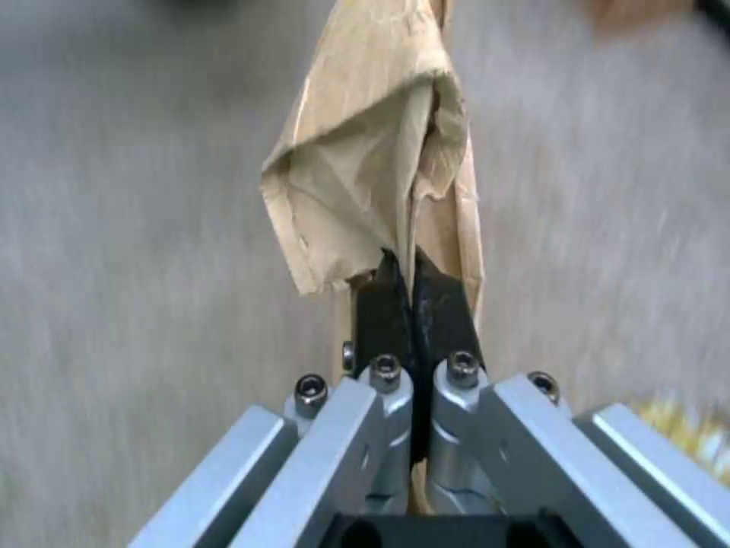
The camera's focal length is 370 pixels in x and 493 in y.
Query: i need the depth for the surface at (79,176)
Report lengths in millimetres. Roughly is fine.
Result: 310
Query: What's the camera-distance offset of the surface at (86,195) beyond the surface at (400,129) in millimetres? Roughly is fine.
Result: 178
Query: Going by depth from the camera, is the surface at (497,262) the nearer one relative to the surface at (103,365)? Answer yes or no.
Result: No
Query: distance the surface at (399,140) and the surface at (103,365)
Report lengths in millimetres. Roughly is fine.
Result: 253
